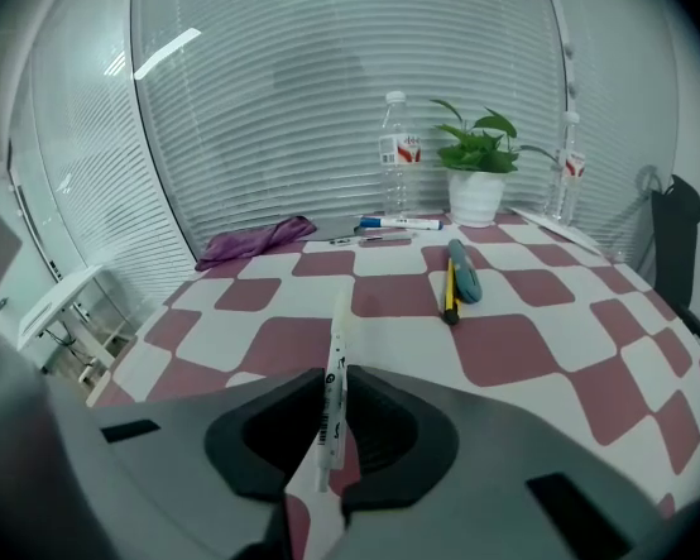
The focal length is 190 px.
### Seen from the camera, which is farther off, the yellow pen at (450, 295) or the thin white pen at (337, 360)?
The yellow pen

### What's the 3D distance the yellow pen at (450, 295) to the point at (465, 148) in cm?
About 26.9 centimetres

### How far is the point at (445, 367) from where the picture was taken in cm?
About 12.7 centimetres

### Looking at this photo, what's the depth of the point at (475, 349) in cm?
About 13.3 centimetres

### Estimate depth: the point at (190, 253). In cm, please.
About 48.4 centimetres

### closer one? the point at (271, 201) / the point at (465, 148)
The point at (465, 148)

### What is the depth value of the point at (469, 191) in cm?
About 26.6 centimetres

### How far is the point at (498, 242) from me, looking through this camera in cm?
About 25.8 centimetres

